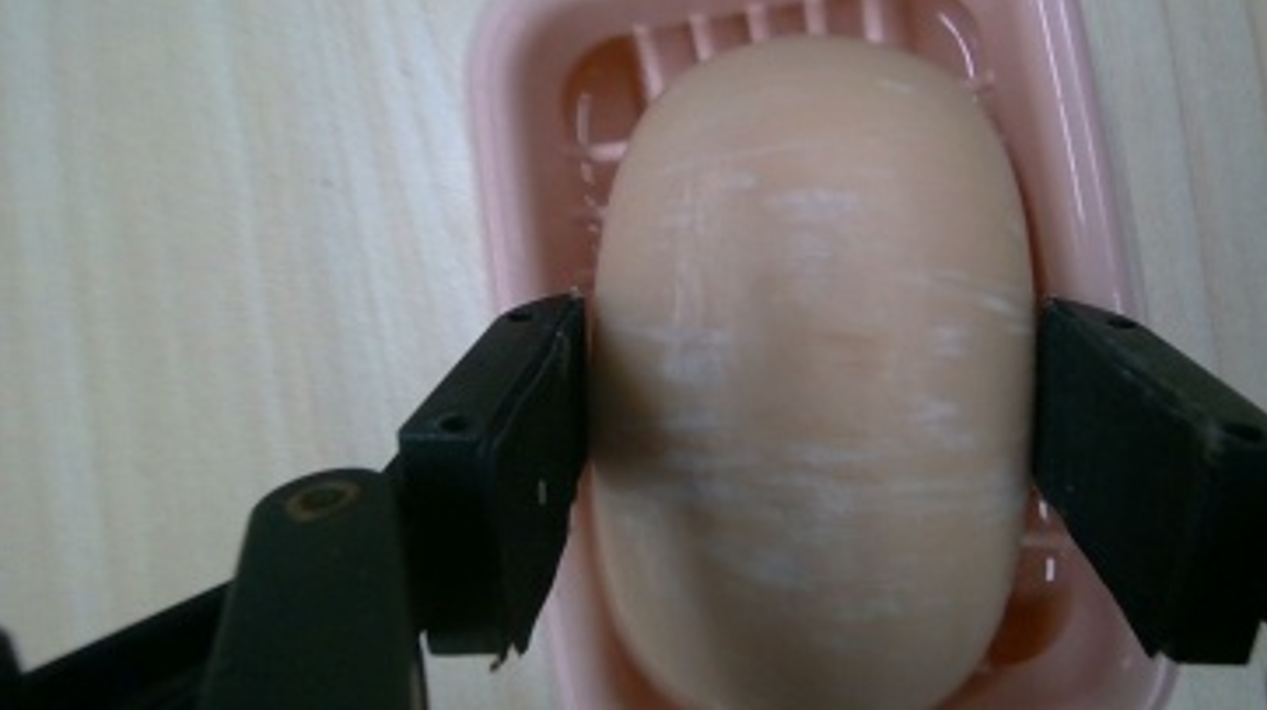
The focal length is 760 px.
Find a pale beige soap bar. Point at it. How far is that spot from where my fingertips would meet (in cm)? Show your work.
Where the fingertips would meet: at (793, 334), depth ≈ 11.2 cm
Pale beige soap bar: at (813, 341), depth ≈ 7.5 cm
Ahead = object depth − fingertip depth = 7.5 − 11.2 = -3.7 cm
Right of the fingertips ≈ -0.1 cm
Down from the fingertips ≈ -0.1 cm
Straight-line distance = √(ahead² + right² + down²) = √((-3.7)² + (-0.1)² + (-0.1)²) = 3.7 cm
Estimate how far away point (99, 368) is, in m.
0.147
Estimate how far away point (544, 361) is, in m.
0.077
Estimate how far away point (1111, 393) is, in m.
0.076
